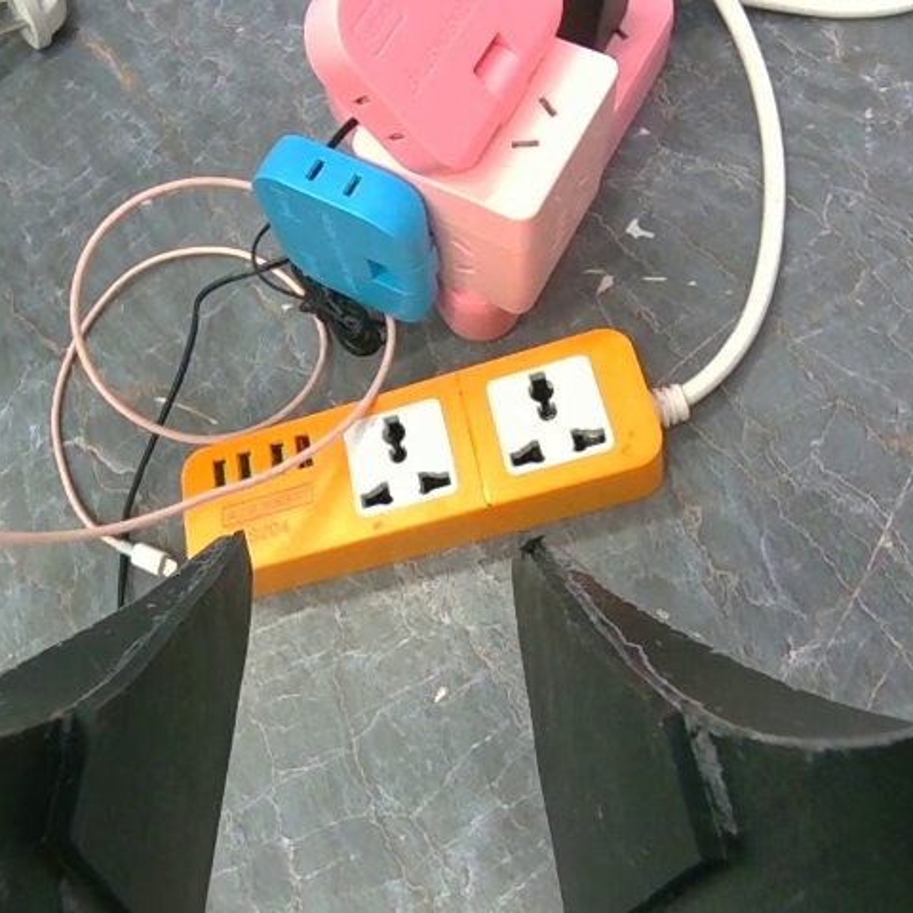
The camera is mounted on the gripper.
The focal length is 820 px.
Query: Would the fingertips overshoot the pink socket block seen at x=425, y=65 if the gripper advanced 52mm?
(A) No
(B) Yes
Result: A
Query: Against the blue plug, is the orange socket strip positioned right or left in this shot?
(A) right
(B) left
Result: A
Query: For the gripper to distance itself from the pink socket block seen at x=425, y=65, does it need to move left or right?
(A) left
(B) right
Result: A
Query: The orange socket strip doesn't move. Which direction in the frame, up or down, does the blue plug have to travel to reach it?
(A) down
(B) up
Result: A
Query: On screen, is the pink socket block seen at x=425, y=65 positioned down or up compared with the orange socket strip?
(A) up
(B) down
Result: A
